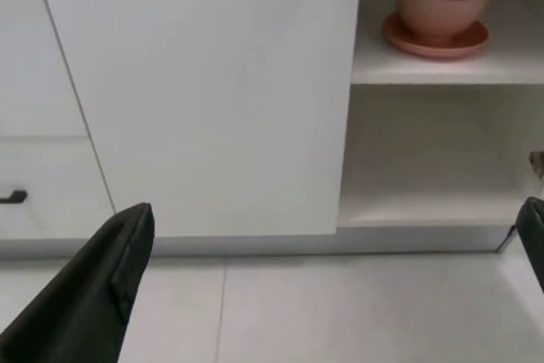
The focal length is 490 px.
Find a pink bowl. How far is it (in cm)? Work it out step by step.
Location: (462, 3)
Edges: (397, 8), (485, 8)
Apparent size = 485 - 397 = 88 px
Real size ≈ 13.3 cm
Depth = focal length * real size / apparent size = 490 * 13.3 / 88 = 74.1 cm
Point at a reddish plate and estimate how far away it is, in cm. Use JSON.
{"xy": [469, 42], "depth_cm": 75.6}
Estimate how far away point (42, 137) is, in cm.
73.0
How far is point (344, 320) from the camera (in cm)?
89.4
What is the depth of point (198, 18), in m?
0.622
